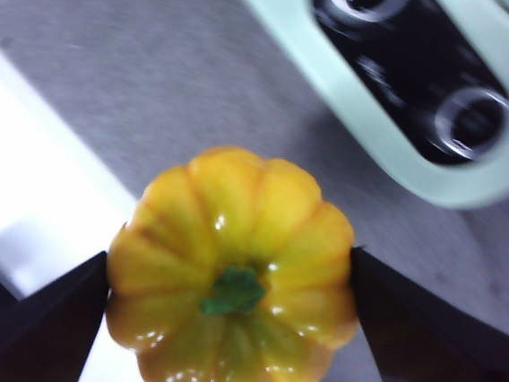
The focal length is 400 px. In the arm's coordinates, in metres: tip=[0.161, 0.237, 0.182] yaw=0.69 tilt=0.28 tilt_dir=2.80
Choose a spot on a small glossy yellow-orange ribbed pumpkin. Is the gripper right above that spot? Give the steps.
Small glossy yellow-orange ribbed pumpkin: pixel (231, 261)
Spot straight below the gripper: (232, 263)
Error right in the picture ≈ 0.002 m
Error up in the picture ≈ 0.009 m
Picture right, in the arm's axes = (cos(yaw), sin(yaw)) = (cos(0.69), sin(0.69)) = (0.771, 0.637)
Picture up, in the arm's axes = (-sin(yaw), cos(yaw)) = (-0.637, 0.771)
Move = error right × picture right + error up × picture up = 0.002 × (0.771, 0.637) + 0.009 × (-0.637, 0.771) = (-0.004, 0.008) m
Goal = tip + move = (0.161, 0.237) + (-0.004, 0.008) = (0.157, 0.245) m
Length of the move = √((-0.004)² + 0.008²) = 0.009 m
Lined up (within 0.02 m)? 0.009 < 0.02, so yes
